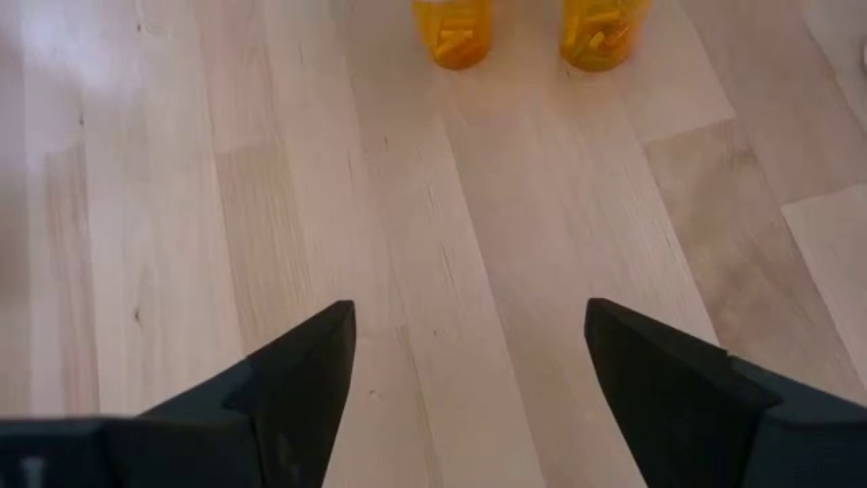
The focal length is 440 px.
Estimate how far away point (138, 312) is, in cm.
25.1
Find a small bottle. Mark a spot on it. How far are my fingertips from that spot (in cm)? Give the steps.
Where the fingertips would meet: at (473, 320), depth ≈ 10.9 cm
Small bottle: at (453, 19), depth ≈ 21.4 cm
Ahead = object depth - fingertip depth = 21.4 - 10.9 = 10.5 cm
Right of the fingertips ≈ 0.0 cm
Down from the fingertips ≈ -12.9 cm
Distance = √(ahead² + right² + down²) = √(10.5² + 0.0² + (-12.9)²) = 16.6 cm
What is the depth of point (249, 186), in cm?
25.5
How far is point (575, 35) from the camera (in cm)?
21.7
